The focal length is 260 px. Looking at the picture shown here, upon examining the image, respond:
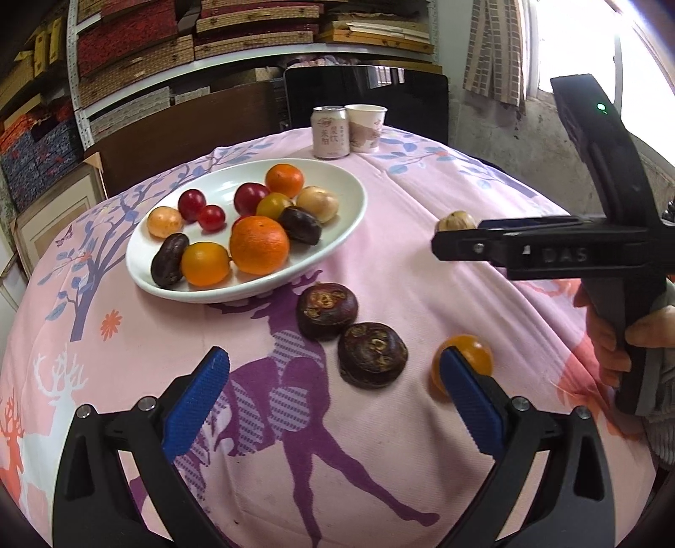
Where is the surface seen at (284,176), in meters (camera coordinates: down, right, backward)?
(-0.114, -0.054, -0.271)

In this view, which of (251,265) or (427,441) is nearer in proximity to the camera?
(427,441)

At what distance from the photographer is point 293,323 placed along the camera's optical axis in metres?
0.18

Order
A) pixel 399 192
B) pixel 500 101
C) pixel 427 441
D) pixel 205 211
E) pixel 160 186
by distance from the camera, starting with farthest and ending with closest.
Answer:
pixel 500 101 > pixel 160 186 > pixel 399 192 > pixel 205 211 > pixel 427 441

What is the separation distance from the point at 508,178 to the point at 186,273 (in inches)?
18.05

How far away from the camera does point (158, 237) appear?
9.65 inches

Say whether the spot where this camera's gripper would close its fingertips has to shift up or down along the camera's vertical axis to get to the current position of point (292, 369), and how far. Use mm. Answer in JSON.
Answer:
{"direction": "down", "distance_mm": 22}

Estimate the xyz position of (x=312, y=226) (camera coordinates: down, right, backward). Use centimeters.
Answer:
(-4.1, -1.7, -20.3)

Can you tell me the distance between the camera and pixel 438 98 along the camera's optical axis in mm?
1134

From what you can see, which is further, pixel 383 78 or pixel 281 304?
pixel 383 78

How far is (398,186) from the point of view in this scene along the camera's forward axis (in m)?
0.33

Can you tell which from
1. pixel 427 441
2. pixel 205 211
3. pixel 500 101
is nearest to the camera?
pixel 427 441

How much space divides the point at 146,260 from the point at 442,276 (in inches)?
11.02

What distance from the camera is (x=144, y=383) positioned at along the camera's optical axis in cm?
14.0

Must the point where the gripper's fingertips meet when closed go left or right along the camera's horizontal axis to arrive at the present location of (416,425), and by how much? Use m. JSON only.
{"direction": "right", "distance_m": 0.047}

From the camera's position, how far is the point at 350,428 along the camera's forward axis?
0.418 feet

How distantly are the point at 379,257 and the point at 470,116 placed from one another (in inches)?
61.54

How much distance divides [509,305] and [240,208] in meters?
0.27

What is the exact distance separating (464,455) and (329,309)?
0.406ft

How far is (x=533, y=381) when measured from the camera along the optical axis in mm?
129

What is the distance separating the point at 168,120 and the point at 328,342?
112.6 cm

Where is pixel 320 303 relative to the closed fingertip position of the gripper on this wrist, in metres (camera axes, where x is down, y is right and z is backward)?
(-0.019, -0.008, -0.035)

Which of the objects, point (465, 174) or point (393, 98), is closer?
point (465, 174)

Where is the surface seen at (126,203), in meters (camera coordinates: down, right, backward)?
(-0.140, -0.388, -0.357)

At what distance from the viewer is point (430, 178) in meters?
0.33

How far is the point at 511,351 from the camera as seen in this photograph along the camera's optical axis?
148mm

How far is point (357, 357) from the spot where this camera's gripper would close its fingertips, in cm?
1.7
